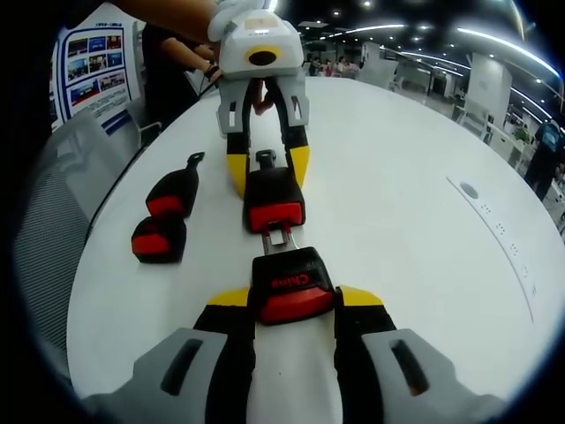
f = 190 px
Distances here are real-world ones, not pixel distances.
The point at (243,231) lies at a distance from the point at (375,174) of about 17.7 cm.
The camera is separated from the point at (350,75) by 389.3 cm.
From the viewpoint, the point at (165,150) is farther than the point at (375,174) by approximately 10.6 cm.
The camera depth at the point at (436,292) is 10.6 cm.
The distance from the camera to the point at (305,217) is 17.4 cm.
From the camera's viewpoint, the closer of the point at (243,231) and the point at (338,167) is the point at (243,231).
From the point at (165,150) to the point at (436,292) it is 48.8 cm.
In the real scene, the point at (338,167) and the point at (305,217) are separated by 10.0 cm, point to point.
